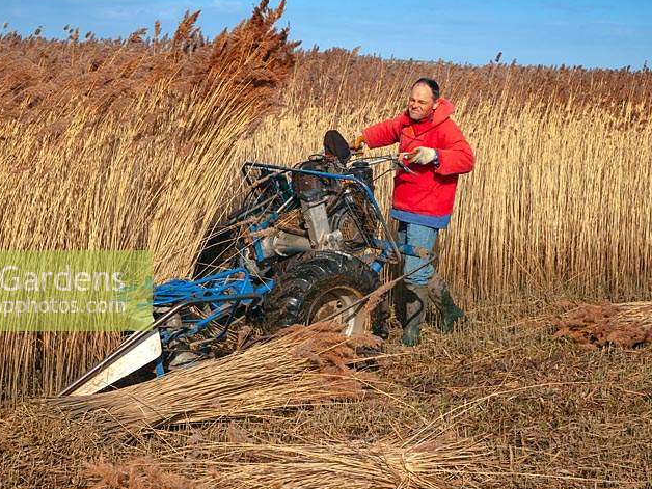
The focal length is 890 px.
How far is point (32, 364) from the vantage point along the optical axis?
16.6 ft

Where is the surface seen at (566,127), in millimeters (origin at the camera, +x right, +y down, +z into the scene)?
(2363, -1154, 8760)

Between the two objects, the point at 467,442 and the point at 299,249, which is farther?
the point at 299,249

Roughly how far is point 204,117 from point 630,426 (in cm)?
312

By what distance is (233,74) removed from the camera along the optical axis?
18.5 feet

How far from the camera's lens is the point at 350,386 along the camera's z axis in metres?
5.31

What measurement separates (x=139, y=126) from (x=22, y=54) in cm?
467

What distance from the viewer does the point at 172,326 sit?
17.0ft

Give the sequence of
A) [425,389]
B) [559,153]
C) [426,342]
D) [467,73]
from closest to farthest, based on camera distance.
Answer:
1. [425,389]
2. [426,342]
3. [559,153]
4. [467,73]

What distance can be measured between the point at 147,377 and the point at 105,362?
0.62 metres

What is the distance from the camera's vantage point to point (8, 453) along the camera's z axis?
444 centimetres

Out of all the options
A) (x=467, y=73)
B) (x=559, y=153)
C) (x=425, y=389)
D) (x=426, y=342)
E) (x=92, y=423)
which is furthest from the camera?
(x=467, y=73)

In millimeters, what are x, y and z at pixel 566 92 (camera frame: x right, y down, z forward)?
(2555, -1611, 9467)

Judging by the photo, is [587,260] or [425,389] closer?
[425,389]

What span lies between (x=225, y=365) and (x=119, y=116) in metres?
1.60

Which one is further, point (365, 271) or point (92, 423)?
point (365, 271)

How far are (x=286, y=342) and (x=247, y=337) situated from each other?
1.64 feet

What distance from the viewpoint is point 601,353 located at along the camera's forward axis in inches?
254

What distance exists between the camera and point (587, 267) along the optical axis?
8.67 metres

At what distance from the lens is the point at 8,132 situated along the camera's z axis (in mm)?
5031

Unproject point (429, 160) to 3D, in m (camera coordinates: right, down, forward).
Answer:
(0.72, -0.58, 6.18)

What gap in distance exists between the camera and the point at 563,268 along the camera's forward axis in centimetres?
866

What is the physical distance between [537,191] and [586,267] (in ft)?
2.97
